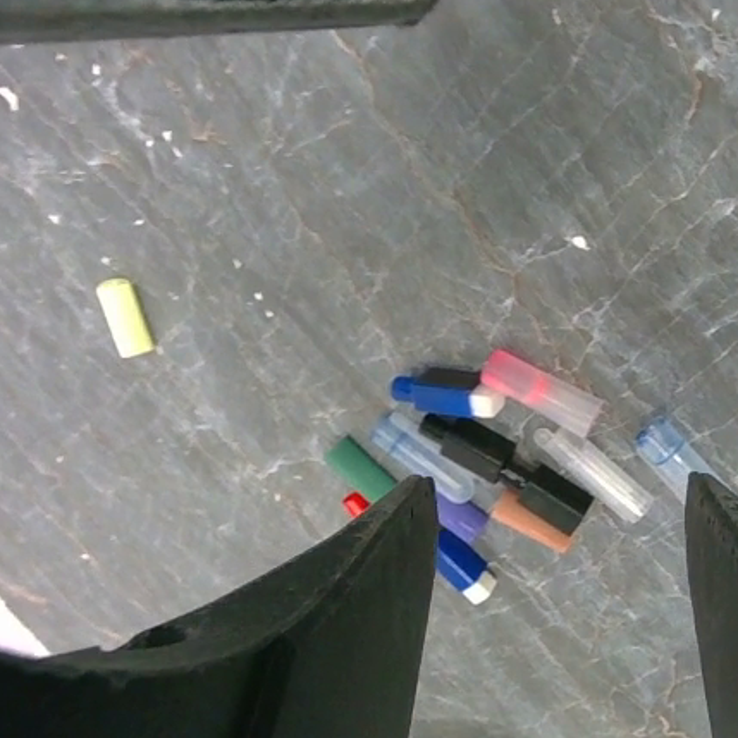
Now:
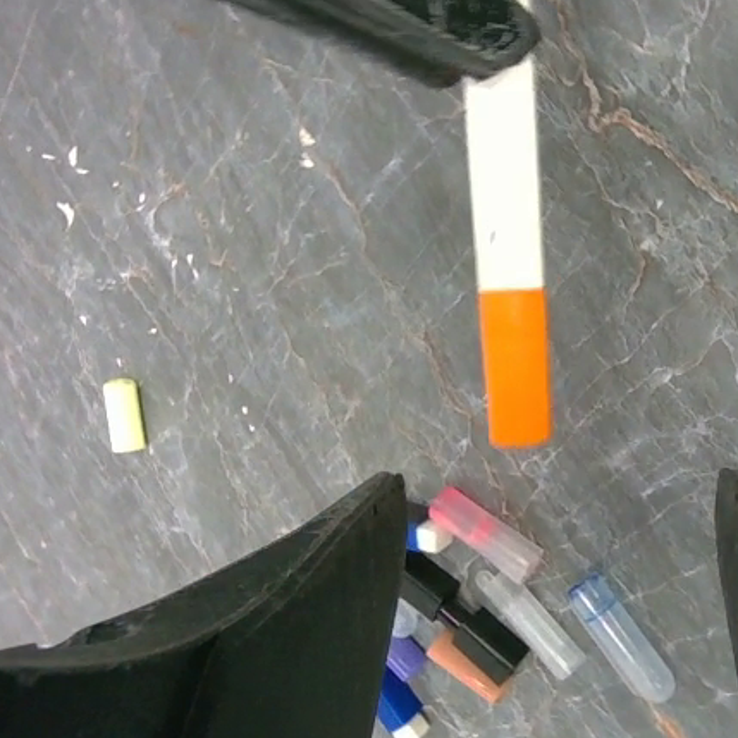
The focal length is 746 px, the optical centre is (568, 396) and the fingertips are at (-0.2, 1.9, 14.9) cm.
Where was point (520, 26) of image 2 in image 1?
out of view
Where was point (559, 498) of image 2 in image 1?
[617, 347]
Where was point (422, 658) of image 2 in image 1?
[483, 519]
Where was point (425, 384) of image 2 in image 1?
[460, 245]
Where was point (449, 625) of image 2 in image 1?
[510, 485]
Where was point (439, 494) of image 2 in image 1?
[487, 359]
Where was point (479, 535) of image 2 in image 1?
[535, 395]
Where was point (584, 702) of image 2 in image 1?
[652, 541]
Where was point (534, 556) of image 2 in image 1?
[593, 408]
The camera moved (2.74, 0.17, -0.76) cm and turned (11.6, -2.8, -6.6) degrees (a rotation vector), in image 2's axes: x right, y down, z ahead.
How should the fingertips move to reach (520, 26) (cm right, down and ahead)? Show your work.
Match in image 1: out of view, so can't triangulate
Estimated depth ≈ 13.2 cm
Right of the camera = (x - centre x) × depth / focal length = (520 - 568) × 13.2 / 746 = -0.8 cm
Down from the camera = (y - centre y) × depth / focal length = (26 - 396) × 13.2 / 746 = -6.5 cm
From the fingertips = (right, down, depth) - fingertips = (-0.8, -6.5, 13.2) - (-0.2, 1.9, 14.9) = (-0.6, -8.4, -1.7) cm
Between the fingers? no
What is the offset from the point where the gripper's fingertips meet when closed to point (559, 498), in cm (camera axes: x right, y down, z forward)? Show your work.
Match in image 1: (617, 347)
Lens distortion: small
Corrected for the turn = (617, 347) rotated by (-11.6, 2.8, 6.6) degrees = (651, 507)
Parallax in x = 651 - 559 = 92 px
Pixels from centre = 651 - 568 = 83 px
Depth = (focal length × move right - pixels from centre × move ahead) / parallax = (746 × 2.74 - 83 × (-0.76)) / 92 = (2044.04 - (-63.08)) / 92 = 2107.12 / 92 = 22.9 cm
Right of the camera = (x - centre x) × depth / focal length = (559 - 568) × 22.9 / 746 = -0.3 cm
Down from the camera = (y - centre y) × depth / focal length = (498 - 396) × 22.9 / 746 = 3.1 cm
From the fingertips = (right, down, depth) - fingertips = (-0.3, 3.1, 22.9) - (-0.2, 1.9, 14.9) = (-0.1, 1.2, 8.0) cm
Between the fingers? no
